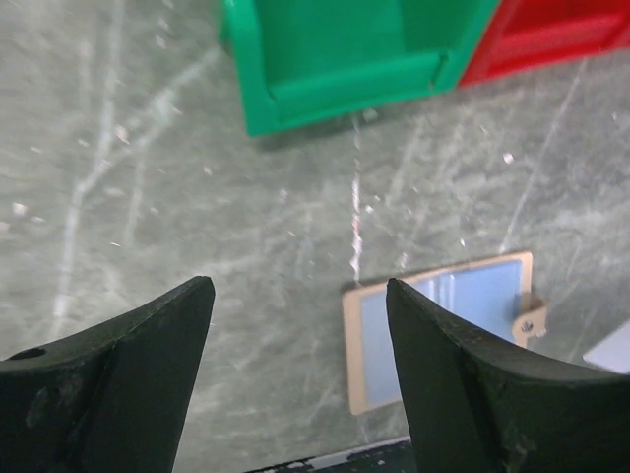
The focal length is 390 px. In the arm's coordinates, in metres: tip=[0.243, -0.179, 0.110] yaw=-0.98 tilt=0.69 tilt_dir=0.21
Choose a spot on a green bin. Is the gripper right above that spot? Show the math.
Green bin: at (318, 59)
Going straight down, the gripper lands at: (272, 232)
Gap right in the image: about 0.029 m
Gap up in the image: about 0.102 m
Image right, in the arm's axes = (cos(yaw), sin(yaw)) = (cos(-0.98), sin(-0.98)) = (0.557, -0.830)
Image up, in the arm's axes = (-sin(yaw), cos(yaw)) = (0.830, 0.557)
Move = gap right * image right + gap up * image up = 0.029 * (0.557, -0.830) + 0.102 * (0.830, 0.557) = (0.101, 0.033) m
Goal = tip + move = (0.243, -0.179) + (0.101, 0.033) = (0.344, -0.146) m
Length of the move = sqrt(0.101^2 + 0.033^2) = 0.106 m
Lined up (within 0.02 m)? 0.106 >= 0.02, so no
